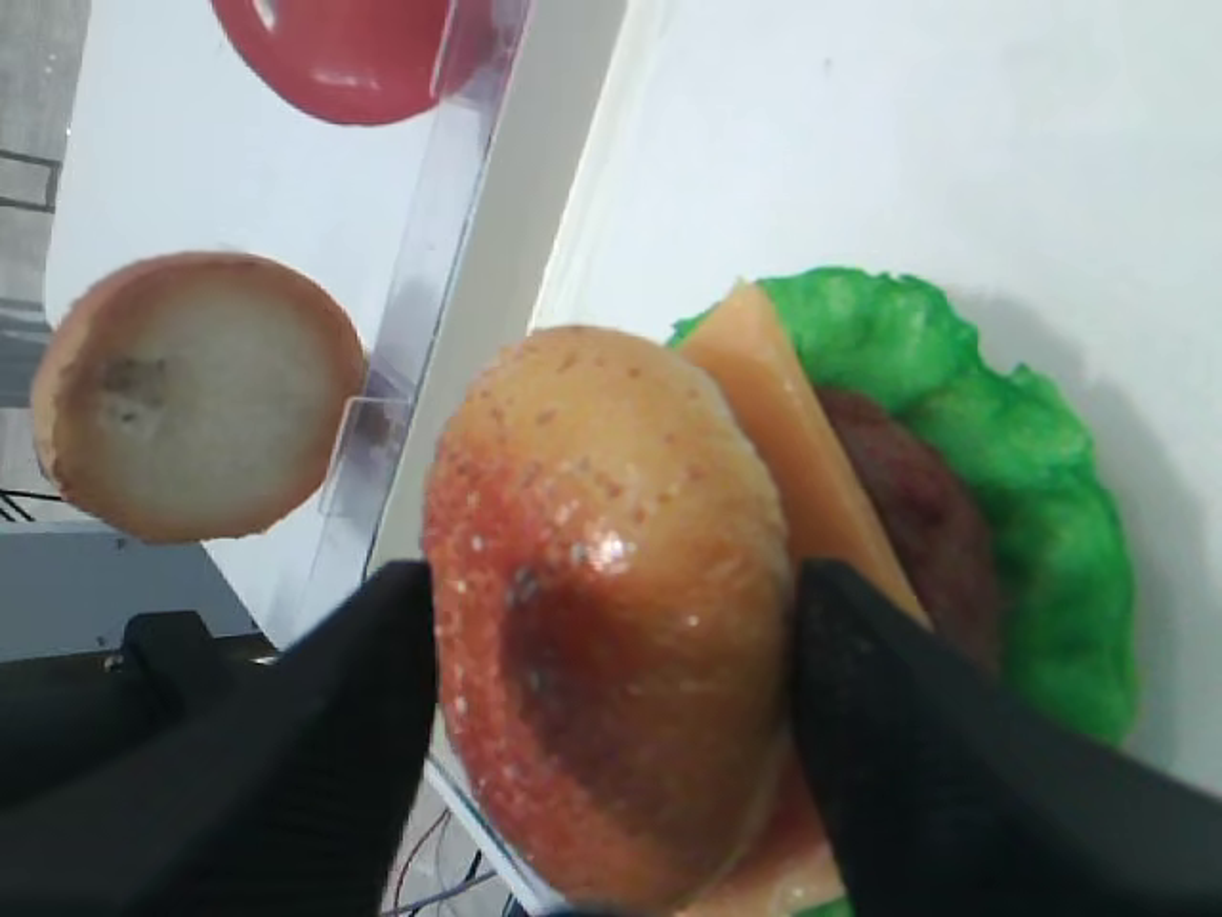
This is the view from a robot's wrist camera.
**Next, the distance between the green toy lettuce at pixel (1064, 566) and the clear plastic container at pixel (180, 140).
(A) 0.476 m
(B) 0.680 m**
(A)

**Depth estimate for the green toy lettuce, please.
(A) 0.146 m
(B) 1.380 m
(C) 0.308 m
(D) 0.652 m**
(A)

